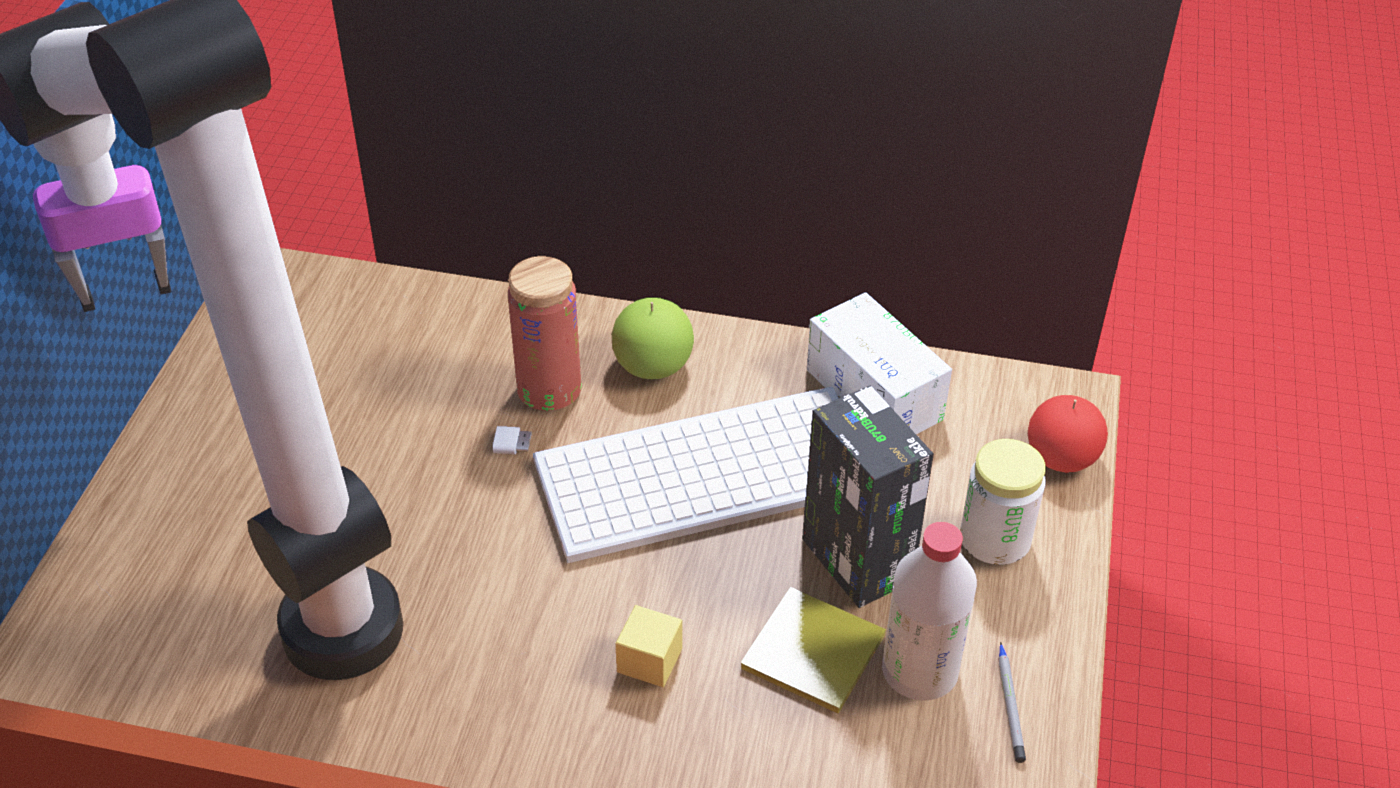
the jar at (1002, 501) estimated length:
0.1 m.
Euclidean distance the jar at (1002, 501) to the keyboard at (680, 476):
0.3 m.
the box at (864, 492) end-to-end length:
0.2 m.
